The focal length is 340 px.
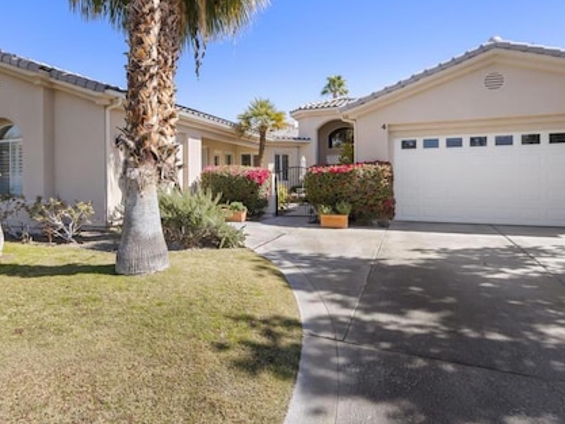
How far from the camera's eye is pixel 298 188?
18034mm

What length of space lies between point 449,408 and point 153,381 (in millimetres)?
2356

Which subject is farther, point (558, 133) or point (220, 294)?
point (558, 133)

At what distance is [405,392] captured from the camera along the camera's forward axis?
9.86 feet

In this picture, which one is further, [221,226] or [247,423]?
[221,226]

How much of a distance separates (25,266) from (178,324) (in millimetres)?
3958

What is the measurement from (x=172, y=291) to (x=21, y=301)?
6.27 feet

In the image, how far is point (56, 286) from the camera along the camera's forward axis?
492cm

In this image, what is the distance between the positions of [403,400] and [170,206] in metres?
6.11

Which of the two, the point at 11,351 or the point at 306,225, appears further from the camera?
the point at 306,225

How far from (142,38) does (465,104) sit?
975cm

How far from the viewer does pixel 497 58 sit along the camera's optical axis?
10.2 metres

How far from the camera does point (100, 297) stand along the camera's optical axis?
4.53 metres

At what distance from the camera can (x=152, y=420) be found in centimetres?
252

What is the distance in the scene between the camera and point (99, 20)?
917cm

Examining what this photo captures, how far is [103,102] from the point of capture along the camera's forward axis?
30.9ft

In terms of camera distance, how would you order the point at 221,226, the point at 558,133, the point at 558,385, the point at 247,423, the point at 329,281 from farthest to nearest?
the point at 558,133 > the point at 221,226 > the point at 329,281 > the point at 558,385 > the point at 247,423

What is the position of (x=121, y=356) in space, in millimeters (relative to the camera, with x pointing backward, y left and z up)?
(-3248, 1508, -1336)

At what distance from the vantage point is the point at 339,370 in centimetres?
332

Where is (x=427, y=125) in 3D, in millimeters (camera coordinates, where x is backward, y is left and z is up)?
(-11261, -4756, 2895)

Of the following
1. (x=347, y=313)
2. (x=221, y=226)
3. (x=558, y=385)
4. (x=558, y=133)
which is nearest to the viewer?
(x=558, y=385)

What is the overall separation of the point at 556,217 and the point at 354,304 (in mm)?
9178

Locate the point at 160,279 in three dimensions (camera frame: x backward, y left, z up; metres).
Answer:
(-5.16, 1.84, -1.00)
